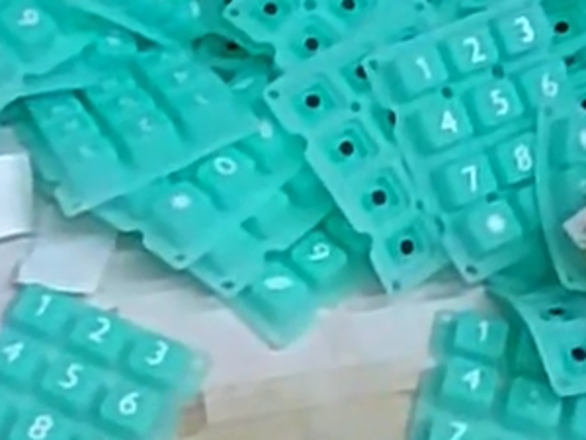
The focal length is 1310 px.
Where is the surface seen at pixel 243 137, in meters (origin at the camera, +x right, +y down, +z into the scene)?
(-0.012, -0.020, 0.311)

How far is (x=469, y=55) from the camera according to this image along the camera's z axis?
0.32 meters

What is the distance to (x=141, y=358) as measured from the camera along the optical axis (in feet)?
0.98

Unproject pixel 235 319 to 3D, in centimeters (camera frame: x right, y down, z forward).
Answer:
(-1.4, 2.4, 31.5)

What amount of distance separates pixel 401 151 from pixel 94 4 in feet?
0.28

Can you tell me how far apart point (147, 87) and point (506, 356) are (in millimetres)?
109

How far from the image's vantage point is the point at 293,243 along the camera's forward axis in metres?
0.32

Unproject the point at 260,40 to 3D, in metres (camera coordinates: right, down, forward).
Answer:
(-0.008, -0.046, 0.335)

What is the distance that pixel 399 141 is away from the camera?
0.32 metres

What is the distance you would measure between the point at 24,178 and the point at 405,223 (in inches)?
3.77

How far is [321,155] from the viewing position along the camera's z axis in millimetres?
313

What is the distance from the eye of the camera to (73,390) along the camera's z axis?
0.963 feet

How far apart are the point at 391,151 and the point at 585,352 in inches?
2.55

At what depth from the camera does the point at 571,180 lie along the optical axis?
1.009 ft

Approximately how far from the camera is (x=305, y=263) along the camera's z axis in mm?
320

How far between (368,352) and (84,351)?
0.222 ft

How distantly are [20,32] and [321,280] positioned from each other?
94 mm

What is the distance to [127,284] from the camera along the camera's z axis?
32.1 cm
